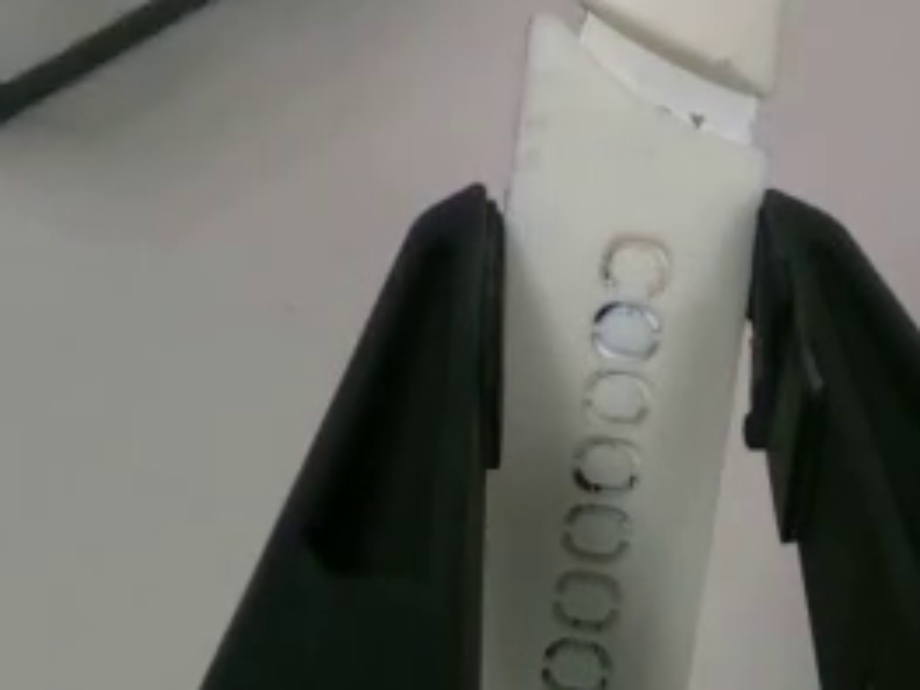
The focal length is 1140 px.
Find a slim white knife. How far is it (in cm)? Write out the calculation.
Pixel: (634, 194)
Opposite edges: (516, 170), (754, 210)
Size in pixels = √((754 − 516)² + (210 − 170)²) = 241 px
Actual size ≈ 2.4 cm
Depth = focal length × actual size / size in pixels = 1140 × 2.4 / 241 = 11.4 cm
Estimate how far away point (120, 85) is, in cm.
31.9
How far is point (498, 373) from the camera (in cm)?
11.2
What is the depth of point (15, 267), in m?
0.289
